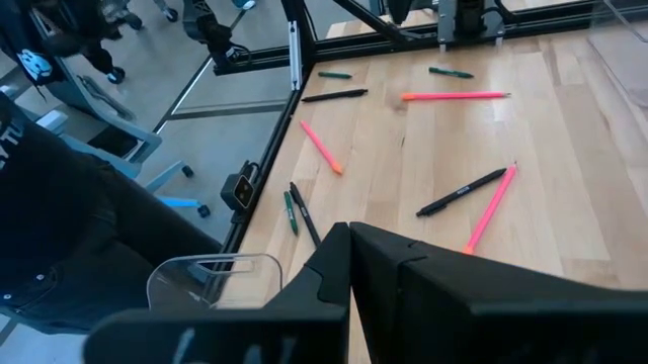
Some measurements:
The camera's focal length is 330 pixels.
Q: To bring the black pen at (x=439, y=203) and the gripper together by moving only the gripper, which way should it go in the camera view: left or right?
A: right
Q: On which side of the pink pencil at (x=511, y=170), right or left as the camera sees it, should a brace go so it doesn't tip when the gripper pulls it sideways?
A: left
